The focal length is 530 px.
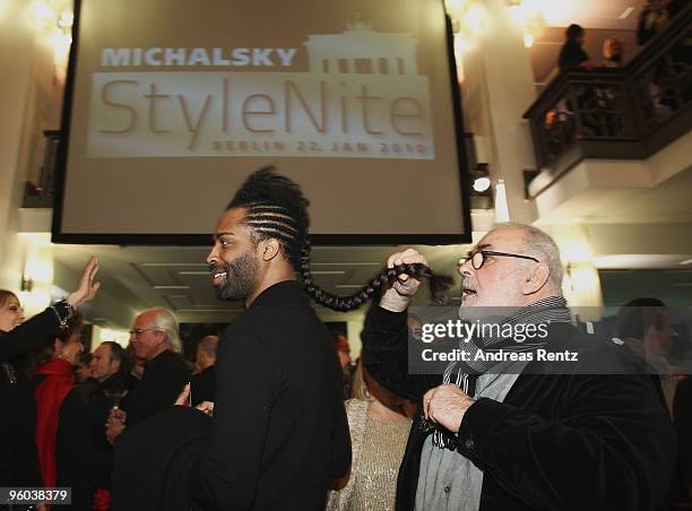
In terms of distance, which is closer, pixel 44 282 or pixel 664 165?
pixel 664 165

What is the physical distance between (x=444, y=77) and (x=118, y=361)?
4482 millimetres

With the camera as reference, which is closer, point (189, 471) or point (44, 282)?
point (189, 471)

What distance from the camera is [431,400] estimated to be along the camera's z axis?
1.17 meters

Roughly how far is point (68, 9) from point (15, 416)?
6687 millimetres

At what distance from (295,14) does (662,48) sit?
3.78 m

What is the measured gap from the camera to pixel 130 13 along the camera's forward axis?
5.89 meters

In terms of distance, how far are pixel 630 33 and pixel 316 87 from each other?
5.37 m

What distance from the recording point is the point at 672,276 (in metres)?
7.30

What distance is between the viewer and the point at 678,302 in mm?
8227

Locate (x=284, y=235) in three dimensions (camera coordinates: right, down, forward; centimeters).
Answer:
(-16, -5, 136)

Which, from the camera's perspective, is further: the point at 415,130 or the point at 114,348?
the point at 415,130

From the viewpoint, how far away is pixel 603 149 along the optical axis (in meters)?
5.04

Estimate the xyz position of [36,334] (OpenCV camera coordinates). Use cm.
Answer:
(-124, 31, 211)

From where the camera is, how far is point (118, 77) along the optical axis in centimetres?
562

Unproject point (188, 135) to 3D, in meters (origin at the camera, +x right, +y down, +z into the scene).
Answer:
(-1.65, -1.26, 5.53)

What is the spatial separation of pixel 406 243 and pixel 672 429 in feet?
14.6

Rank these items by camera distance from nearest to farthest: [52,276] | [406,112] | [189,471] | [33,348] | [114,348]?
[189,471] < [33,348] < [114,348] < [406,112] < [52,276]

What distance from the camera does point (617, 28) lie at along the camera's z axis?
7.87 m

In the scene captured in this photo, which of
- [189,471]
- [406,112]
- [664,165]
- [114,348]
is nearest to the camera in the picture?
[189,471]

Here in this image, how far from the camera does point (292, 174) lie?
5.46m

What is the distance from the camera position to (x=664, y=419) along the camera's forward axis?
1.00 meters

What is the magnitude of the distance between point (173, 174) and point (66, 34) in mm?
3427
